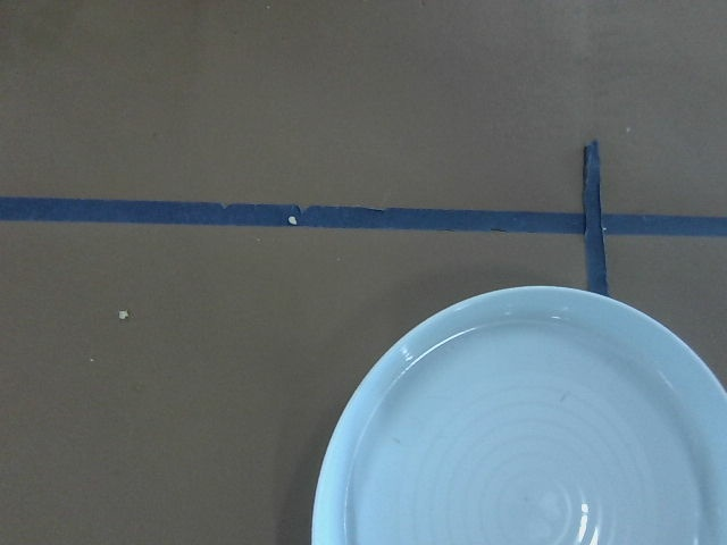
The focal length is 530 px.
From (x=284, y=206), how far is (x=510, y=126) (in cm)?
11.1

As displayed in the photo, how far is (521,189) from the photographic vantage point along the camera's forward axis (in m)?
0.243

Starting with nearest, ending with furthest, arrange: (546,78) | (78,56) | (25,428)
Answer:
1. (25,428)
2. (78,56)
3. (546,78)

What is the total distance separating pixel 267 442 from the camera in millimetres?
214

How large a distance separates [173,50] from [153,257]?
3.57 inches

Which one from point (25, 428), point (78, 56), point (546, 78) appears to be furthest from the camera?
point (546, 78)

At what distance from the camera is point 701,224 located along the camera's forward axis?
0.254 meters

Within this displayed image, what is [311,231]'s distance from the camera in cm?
22.7

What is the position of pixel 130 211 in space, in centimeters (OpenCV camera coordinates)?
(-9.6, -2.6, 21.8)

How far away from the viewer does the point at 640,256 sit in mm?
247

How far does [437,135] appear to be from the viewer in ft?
0.789

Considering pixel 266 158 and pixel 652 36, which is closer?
pixel 266 158

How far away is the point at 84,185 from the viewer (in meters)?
0.217

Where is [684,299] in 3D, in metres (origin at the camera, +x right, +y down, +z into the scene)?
(0.150, 0.011, 0.248)

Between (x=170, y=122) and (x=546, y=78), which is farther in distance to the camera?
(x=546, y=78)

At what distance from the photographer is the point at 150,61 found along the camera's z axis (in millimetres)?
226

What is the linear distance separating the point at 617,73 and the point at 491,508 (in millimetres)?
211

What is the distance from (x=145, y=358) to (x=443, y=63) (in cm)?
18.4

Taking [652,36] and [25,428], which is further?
[652,36]

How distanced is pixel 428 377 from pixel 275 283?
0.245 ft

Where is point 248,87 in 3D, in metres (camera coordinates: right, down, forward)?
(-0.051, -0.082, 0.231)

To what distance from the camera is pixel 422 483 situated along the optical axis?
0.211 meters

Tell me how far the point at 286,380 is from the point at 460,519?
0.292 feet
